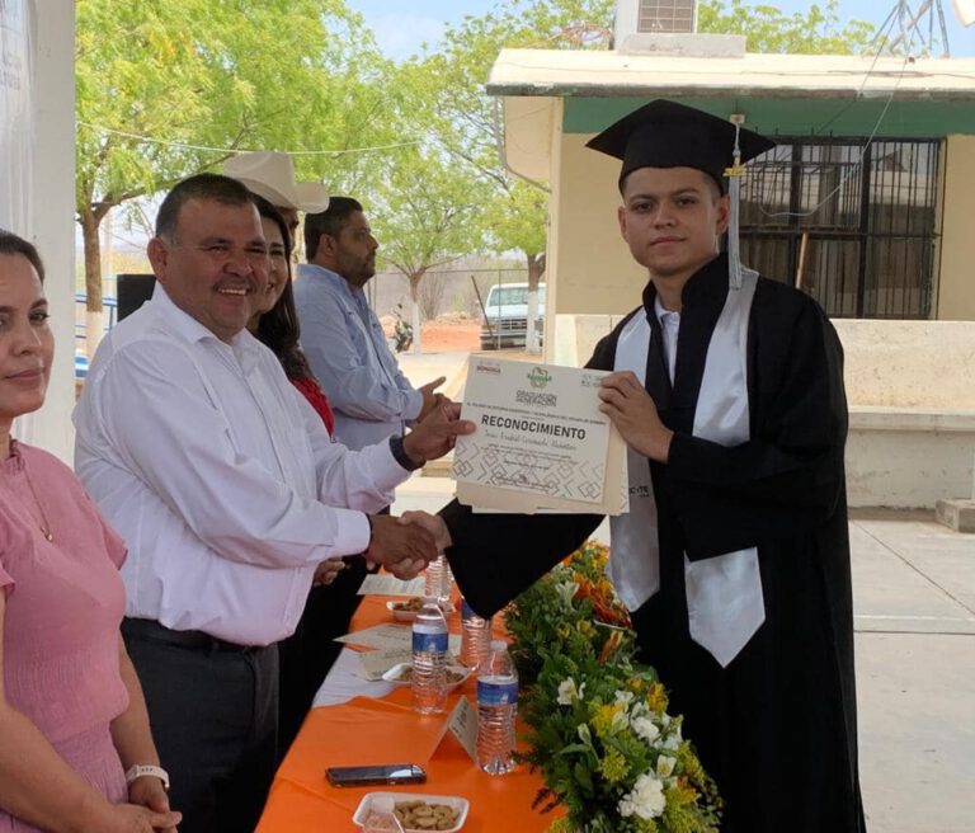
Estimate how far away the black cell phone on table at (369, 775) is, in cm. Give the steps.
Edge pixels: (325, 777), (426, 774)
Real span: about 21.8 cm
Apparent span = sqrt((426 - 325)^2 + (777 - 774)^2) = 101 px
Focal length: about 1180 px
Distance from the camera = focal length * real span / apparent span = 1180 * 21.8 / 101 = 254.7 cm
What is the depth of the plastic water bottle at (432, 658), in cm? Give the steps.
Edge pixels: (429, 601), (429, 714)
Real span: about 29.5 cm
Apparent span = 714 - 601 = 113 px
Distance from the camera = focal length * real span / apparent span = 1180 * 29.5 / 113 = 308.1 cm
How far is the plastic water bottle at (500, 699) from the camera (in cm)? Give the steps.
Edge pixels: (496, 639), (496, 776)
Real span: about 29.9 cm
Apparent span = 776 - 639 = 137 px
Distance from the camera = focal length * real span / apparent span = 1180 * 29.9 / 137 = 257.5 cm
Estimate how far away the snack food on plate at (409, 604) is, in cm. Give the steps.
Edge pixels: (391, 604), (422, 604)
Real span: about 10.9 cm
Apparent span = 422 - 391 = 31 px
Distance from the camera = focal length * real span / apparent span = 1180 * 10.9 / 31 = 414.9 cm
